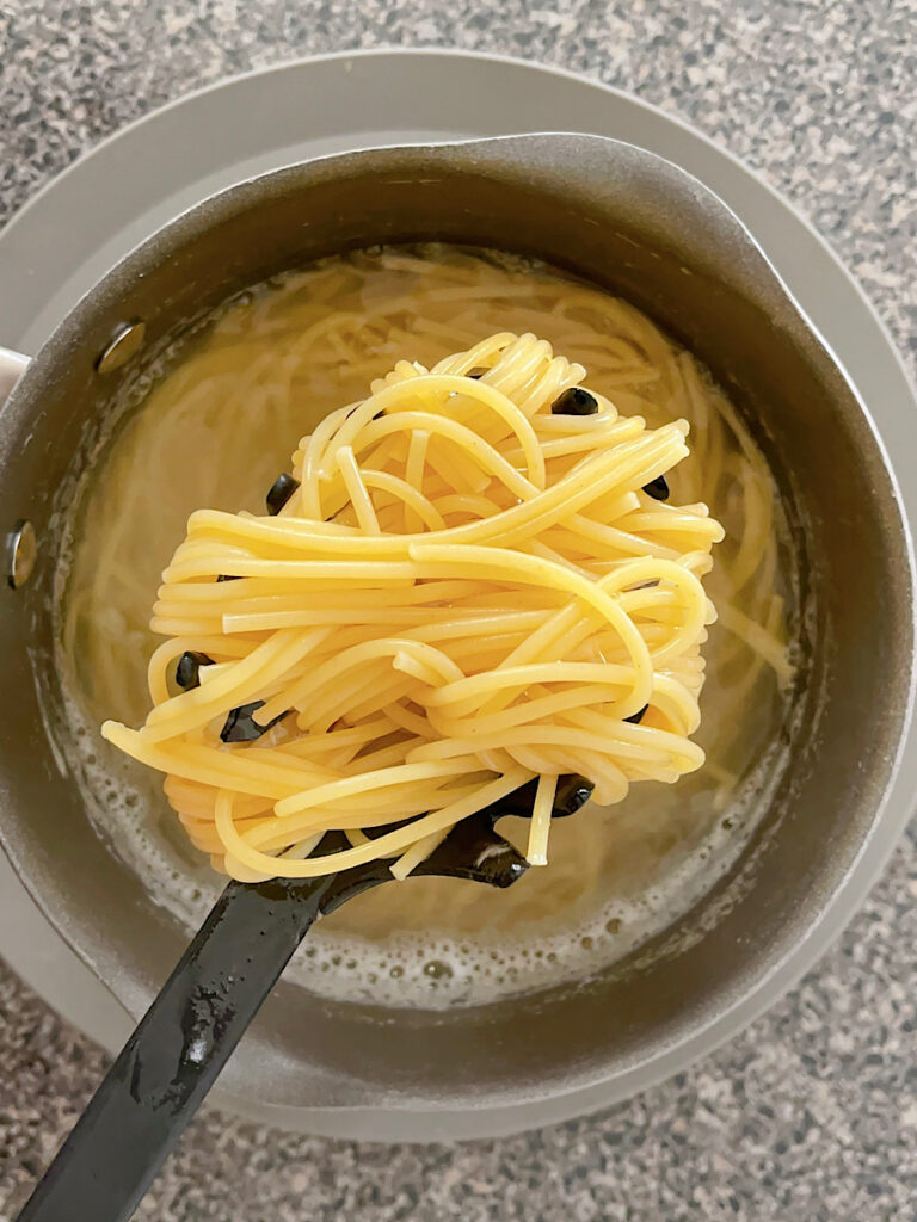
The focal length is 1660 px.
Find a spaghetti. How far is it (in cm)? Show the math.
Pixel: (430, 621)
Edges: (166, 787), (684, 455)
Apparent span = sqrt((684 - 166)^2 + (787 - 455)^2) = 615 px
True span: about 10.0 cm
Depth = focal length * true span / apparent span = 1660 * 10.0 / 615 = 27.0 cm
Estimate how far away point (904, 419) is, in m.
0.303
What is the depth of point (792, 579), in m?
0.320
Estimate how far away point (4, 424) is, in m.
0.267
